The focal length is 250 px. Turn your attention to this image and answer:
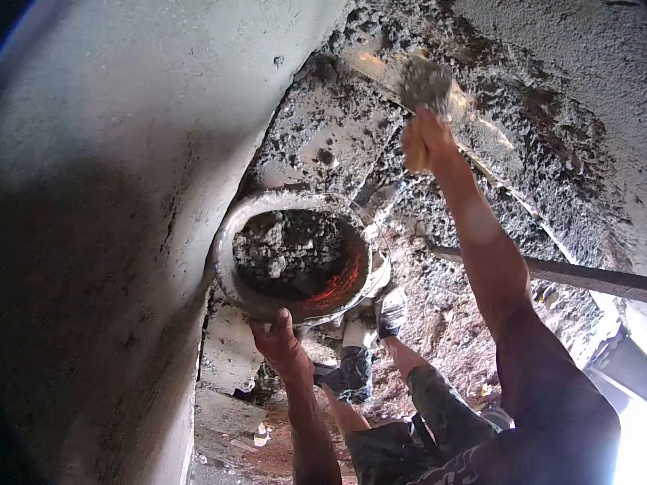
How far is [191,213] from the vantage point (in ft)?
0.743

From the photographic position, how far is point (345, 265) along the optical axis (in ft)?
1.597

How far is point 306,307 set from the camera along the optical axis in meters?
0.447

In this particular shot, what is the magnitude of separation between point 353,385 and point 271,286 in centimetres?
40.1

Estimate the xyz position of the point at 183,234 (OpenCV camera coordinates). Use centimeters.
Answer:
(-14.6, -0.8, 22.9)

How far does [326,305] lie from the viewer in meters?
0.441

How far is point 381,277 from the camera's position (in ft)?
2.364

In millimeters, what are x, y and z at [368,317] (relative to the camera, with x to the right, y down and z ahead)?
(163, 278, 885)

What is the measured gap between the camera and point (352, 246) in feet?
1.537

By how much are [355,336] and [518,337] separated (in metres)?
0.635

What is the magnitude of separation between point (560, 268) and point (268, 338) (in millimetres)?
523

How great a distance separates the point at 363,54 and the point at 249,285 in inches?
20.26

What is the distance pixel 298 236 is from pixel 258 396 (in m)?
1.149

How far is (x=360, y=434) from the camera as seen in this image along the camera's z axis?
2.030 ft

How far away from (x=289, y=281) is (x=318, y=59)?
43.6 centimetres

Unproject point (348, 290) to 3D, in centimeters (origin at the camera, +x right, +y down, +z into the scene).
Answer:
(4.6, 9.0, 45.7)

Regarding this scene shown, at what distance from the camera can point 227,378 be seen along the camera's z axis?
3.061 feet

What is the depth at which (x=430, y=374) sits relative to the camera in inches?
18.99

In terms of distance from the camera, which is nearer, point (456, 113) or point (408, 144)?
point (408, 144)
